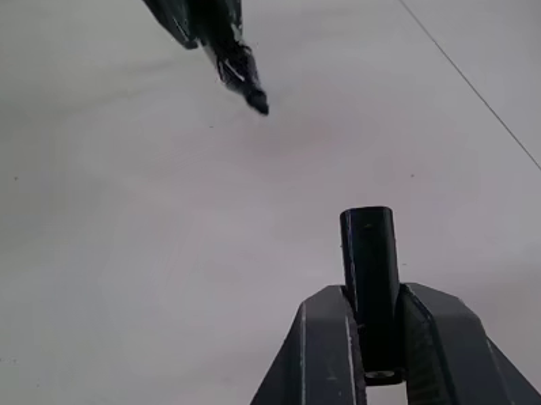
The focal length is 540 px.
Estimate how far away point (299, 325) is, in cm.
7.9
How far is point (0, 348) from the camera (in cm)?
19.2
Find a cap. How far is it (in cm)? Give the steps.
Position in the image: (371, 260)
Edges: (365, 206), (382, 384)
Size in the image = √((382 - 365)² + (384 - 206)²) = 179 px
Real size ≈ 3.4 cm
Depth = focal length · real size / size in the image = 540 · 3.4 / 179 = 10.3 cm
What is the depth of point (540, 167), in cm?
29.3
